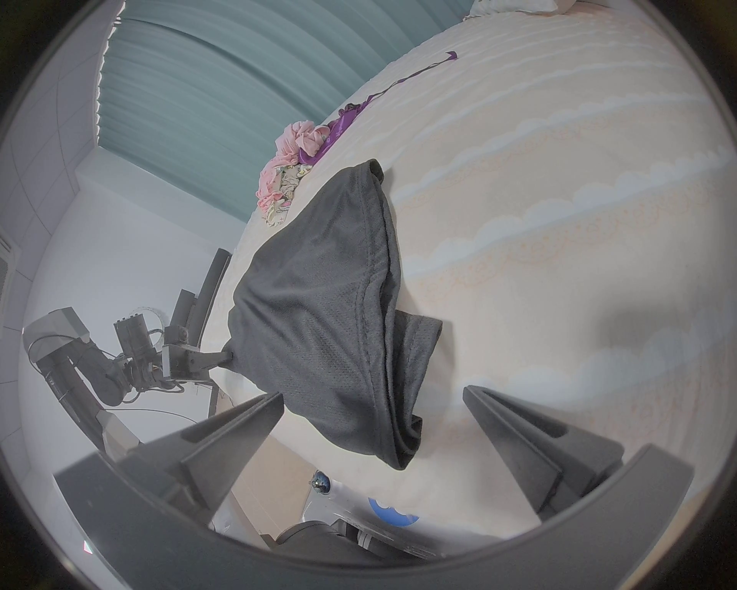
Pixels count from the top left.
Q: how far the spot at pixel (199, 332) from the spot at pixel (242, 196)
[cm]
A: 158.3
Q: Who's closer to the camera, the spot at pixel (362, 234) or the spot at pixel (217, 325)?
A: spot at pixel (362, 234)
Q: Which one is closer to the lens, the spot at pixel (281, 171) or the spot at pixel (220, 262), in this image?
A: spot at pixel (281, 171)
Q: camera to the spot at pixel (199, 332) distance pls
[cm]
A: 174.1
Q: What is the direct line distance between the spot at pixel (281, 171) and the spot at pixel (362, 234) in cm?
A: 47.7
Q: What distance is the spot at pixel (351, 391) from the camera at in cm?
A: 9.6
